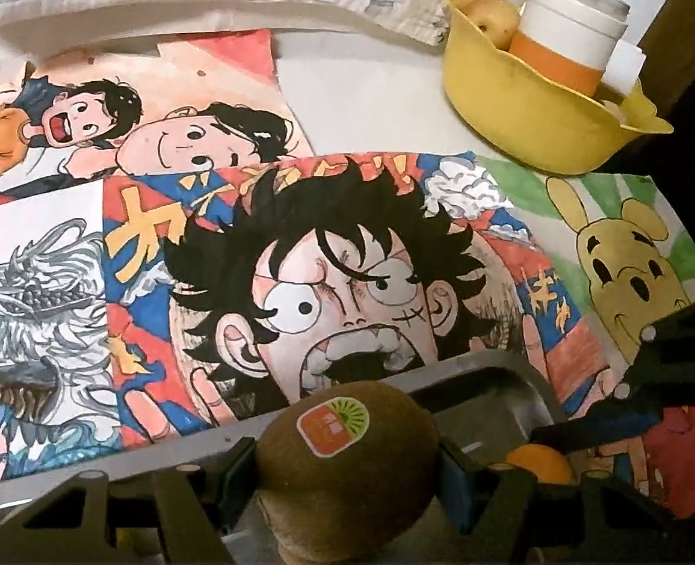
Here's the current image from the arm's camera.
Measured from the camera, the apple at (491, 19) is 31.5 centimeters away.
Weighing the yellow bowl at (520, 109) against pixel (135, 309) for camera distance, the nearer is pixel (135, 309).
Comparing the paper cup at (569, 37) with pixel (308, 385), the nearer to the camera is pixel (308, 385).
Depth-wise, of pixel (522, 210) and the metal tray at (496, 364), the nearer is the metal tray at (496, 364).
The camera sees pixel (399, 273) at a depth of 25.2 centimeters.
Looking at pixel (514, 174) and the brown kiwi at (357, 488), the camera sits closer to the brown kiwi at (357, 488).
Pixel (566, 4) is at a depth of 24.9 centimeters.
